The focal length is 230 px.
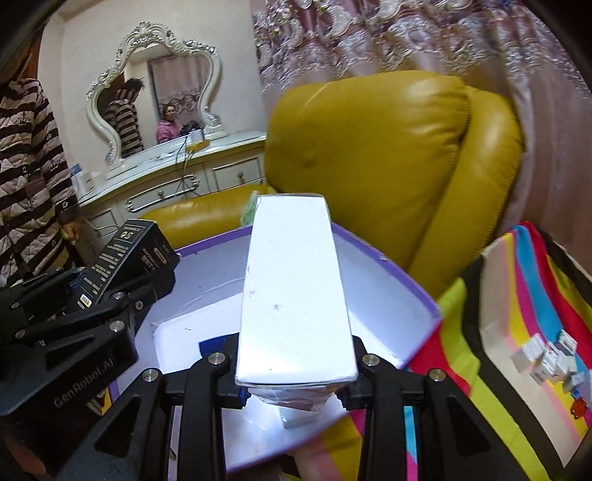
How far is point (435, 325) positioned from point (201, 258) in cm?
27.1

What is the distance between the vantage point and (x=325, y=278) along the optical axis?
0.273 feet

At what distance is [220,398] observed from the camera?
6.3 cm

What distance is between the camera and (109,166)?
853 mm

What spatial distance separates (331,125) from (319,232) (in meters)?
0.347

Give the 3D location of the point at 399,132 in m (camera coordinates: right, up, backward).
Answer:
(0.149, 0.172, -0.265)

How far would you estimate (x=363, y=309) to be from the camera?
285mm

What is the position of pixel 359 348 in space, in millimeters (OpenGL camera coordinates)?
(27, -39, -86)

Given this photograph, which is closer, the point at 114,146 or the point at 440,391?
the point at 440,391

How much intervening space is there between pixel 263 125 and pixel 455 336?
135.8cm

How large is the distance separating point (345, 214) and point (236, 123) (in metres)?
1.093

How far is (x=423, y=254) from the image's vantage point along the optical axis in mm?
313

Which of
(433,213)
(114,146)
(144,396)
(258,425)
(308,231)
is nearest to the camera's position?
(144,396)

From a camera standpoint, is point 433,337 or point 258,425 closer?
point 258,425

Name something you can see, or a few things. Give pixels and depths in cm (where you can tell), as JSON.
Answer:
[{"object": "black box", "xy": [129, 255], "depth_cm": 10.4}, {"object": "long white box", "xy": [294, 292], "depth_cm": 7.9}, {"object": "purple-edged box", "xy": [399, 273], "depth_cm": 22.6}, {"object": "striped colourful cloth", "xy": [518, 333]}]

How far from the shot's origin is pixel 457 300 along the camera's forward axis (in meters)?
0.212

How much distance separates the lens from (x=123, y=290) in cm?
9.6

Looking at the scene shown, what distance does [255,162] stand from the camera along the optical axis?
91.4 centimetres
